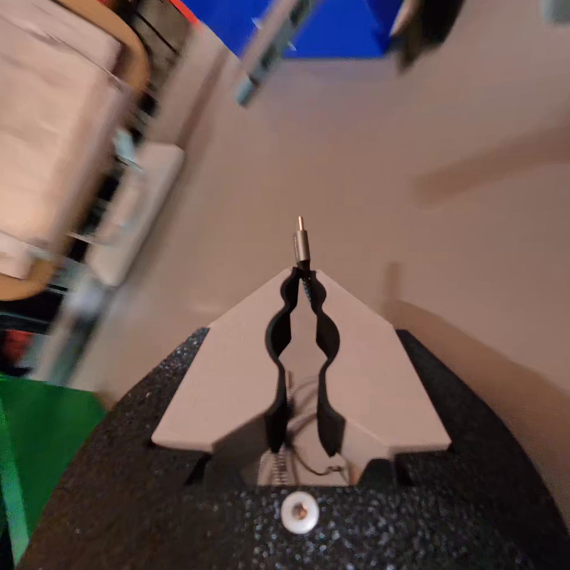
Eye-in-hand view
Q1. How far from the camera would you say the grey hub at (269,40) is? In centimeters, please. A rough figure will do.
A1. 11

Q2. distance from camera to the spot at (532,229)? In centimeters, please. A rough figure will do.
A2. 15

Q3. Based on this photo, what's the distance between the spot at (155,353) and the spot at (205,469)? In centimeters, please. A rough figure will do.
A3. 30

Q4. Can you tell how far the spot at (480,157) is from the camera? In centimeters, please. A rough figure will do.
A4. 18

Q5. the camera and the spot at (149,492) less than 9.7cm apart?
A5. Yep.

